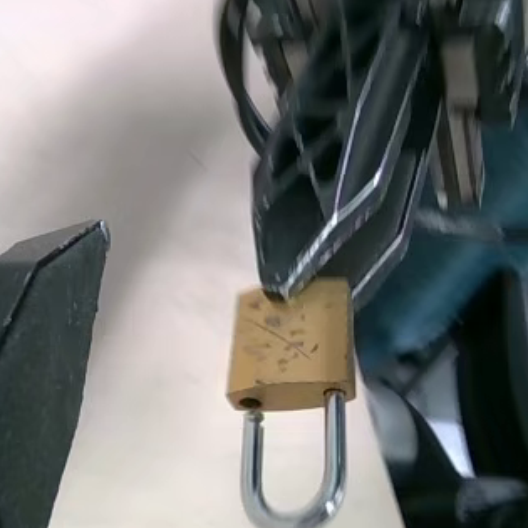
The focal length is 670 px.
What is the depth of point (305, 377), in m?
0.115
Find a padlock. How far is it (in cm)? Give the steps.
Location: (294, 361)
Edges: (238, 408), (344, 408)
Apparent size = 344 - 238 = 106 px
Physical size ~ 1.9 cm
Depth = focal length * physical size / apparent size = 670 * 1.9 / 106 = 12.0 cm
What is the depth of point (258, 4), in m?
0.170
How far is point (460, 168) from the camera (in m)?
0.180
